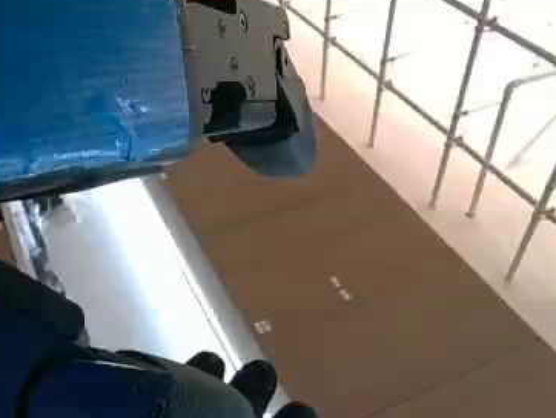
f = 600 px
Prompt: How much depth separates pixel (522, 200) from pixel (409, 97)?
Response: About 1.5 ft.

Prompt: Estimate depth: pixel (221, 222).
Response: About 8.3 ft.

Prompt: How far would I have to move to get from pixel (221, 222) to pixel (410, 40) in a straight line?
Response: About 4.6 ft.

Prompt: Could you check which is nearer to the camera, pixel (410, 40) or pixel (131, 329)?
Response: Pixel (131, 329).

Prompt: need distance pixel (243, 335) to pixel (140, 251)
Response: About 2.7 ft.

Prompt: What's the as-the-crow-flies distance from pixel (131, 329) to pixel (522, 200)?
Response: About 5.7 ft.

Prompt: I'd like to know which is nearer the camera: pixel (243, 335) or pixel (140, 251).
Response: Pixel (243, 335).

